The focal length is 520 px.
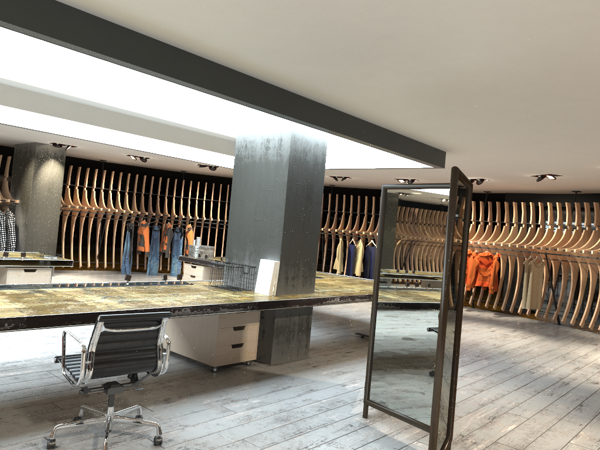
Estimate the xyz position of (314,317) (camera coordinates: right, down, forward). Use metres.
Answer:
(0.25, 1.72, 8.85)

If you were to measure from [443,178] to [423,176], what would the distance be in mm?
410

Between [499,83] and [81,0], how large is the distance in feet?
10.3

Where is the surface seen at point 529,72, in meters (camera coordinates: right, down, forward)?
(1.71, -1.06, 3.87)

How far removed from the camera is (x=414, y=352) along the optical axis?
12.7 ft

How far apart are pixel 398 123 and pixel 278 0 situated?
3.22m

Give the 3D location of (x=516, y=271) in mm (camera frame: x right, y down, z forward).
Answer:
(5126, 1314, 12301)

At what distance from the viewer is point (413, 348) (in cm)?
387

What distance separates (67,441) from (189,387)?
1.38m

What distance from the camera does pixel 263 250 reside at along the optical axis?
18.8ft

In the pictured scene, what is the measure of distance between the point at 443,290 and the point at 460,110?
2780 mm

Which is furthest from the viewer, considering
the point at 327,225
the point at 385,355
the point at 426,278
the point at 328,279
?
the point at 327,225

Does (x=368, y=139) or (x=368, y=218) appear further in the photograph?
(x=368, y=218)

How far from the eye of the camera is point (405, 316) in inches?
156

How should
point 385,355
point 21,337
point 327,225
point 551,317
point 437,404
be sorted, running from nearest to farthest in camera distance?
point 437,404 → point 385,355 → point 21,337 → point 551,317 → point 327,225

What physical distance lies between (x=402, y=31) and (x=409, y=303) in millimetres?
1951

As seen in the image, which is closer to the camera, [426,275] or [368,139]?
[426,275]

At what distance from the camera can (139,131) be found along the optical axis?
275 inches

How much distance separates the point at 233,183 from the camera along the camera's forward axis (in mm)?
6149

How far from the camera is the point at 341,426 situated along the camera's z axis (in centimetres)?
396

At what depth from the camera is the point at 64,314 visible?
3526 mm

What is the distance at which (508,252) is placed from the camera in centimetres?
1154

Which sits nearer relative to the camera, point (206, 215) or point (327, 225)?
point (327, 225)
